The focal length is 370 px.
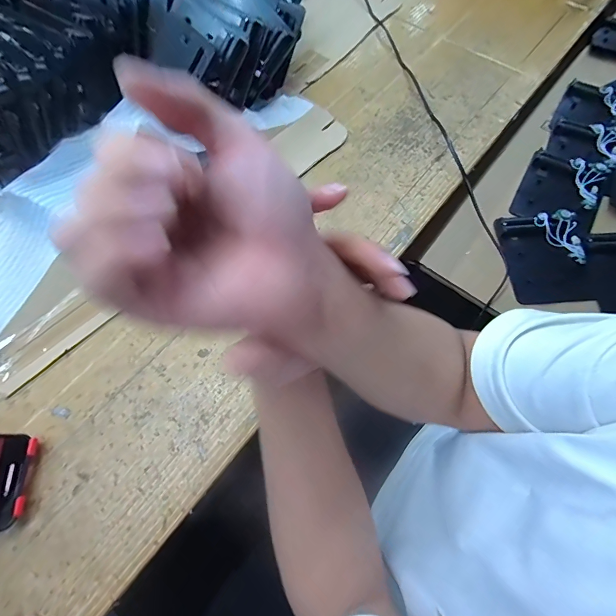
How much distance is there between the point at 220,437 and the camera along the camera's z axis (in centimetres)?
36.3

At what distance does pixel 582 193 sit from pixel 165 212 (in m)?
0.621

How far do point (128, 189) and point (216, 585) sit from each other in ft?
1.752

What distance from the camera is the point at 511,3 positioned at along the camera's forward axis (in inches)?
28.35

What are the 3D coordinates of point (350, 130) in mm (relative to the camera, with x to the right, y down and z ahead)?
(64, -266, 548)

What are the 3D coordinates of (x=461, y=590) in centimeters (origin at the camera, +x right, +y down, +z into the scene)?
(10.8, 19.8, 25.7)

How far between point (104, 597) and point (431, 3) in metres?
0.996

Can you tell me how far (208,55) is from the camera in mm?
451

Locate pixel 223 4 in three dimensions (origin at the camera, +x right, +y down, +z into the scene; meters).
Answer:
(-0.114, -0.410, 0.495)

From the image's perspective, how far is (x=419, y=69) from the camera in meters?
0.601

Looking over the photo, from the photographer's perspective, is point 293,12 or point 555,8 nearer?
point 293,12

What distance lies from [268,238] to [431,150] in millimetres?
461

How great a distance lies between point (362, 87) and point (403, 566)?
25.38 inches

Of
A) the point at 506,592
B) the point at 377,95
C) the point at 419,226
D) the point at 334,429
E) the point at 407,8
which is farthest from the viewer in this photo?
the point at 407,8

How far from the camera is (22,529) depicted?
0.328 meters

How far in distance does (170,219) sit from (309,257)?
0.208 ft

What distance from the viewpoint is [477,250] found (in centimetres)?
50.1

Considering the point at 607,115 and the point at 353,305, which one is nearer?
the point at 353,305

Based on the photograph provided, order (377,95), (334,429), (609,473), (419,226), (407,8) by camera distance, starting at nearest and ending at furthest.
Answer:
1. (609,473)
2. (334,429)
3. (419,226)
4. (377,95)
5. (407,8)

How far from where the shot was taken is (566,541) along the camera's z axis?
0.668ft

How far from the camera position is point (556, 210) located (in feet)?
1.689

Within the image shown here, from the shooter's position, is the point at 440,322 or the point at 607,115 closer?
the point at 440,322

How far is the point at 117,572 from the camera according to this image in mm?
317
